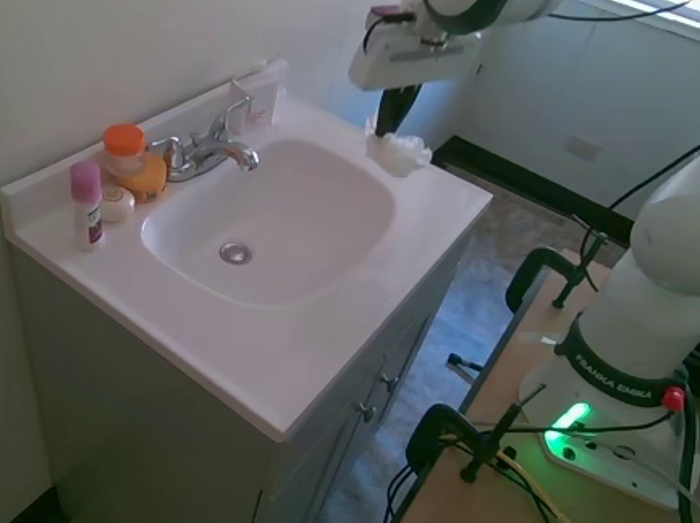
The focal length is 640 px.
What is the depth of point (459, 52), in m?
0.871
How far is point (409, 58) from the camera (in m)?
0.821
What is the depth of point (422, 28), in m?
0.785
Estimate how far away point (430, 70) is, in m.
0.859
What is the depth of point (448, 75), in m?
0.888
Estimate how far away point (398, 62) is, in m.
0.813
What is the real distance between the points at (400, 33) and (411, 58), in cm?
4.8
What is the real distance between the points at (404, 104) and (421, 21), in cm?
13.4
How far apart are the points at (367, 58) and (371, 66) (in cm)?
1.1
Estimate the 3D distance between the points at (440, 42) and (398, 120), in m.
0.129
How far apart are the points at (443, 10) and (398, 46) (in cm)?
13.6
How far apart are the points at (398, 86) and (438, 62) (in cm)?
6.3
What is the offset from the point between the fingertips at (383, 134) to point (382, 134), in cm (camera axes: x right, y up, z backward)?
-0.4, -0.2, 1.0
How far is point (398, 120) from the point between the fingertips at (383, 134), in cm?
3.4
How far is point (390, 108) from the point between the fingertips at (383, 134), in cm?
5.4
